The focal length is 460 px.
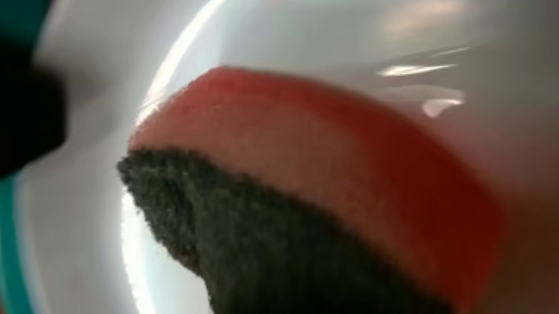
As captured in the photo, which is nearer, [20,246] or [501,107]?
[501,107]

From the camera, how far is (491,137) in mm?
89

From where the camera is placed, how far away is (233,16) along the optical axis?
0.321 feet

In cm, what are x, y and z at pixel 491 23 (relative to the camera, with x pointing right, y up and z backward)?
(3.8, 2.4, -8.5)

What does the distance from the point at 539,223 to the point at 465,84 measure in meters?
0.030

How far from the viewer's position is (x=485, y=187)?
9.2 cm

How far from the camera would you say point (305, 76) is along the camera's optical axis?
9.7cm

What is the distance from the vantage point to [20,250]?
17.2cm

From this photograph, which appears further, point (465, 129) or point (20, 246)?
point (20, 246)

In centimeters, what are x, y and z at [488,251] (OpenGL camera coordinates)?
(4.2, -1.9, -9.4)

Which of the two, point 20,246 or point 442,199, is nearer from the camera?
point 442,199

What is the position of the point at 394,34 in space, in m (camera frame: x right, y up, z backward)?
(0.022, 0.024, -0.091)

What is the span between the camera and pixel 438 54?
0.090 meters

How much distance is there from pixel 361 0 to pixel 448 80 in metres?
0.023

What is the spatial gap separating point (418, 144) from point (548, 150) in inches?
0.90

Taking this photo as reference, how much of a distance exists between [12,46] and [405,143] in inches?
2.82

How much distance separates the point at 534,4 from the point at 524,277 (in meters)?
0.052

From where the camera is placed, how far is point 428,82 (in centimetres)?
9.1

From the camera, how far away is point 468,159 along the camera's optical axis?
9.1 cm

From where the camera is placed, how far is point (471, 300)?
9.5 centimetres

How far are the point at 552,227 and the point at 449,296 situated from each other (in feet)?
0.076
